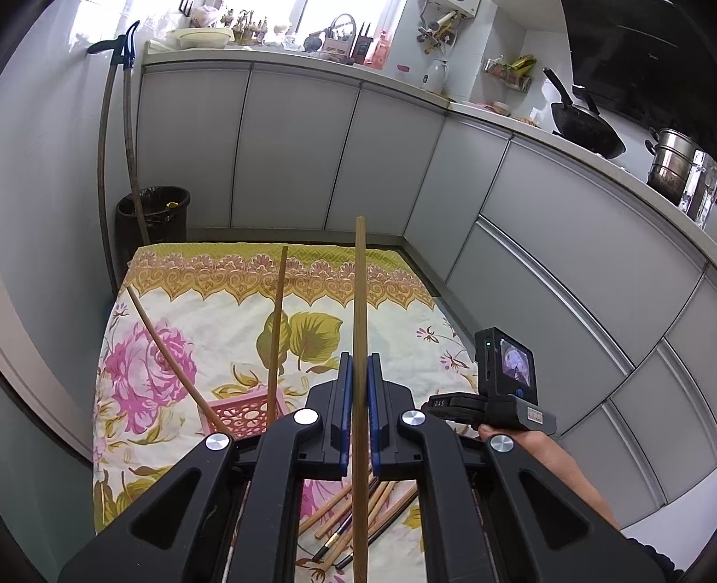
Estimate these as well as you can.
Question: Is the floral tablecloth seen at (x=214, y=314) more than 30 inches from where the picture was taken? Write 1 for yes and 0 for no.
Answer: 0

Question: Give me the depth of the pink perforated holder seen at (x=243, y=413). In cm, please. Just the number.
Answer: 22.3

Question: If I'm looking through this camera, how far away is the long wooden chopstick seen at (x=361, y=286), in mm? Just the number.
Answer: 144

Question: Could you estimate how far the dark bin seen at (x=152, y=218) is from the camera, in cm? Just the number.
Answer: 60.5

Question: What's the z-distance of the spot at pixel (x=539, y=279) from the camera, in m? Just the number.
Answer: 0.704

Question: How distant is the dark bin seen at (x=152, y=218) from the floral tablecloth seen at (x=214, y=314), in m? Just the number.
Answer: 0.467

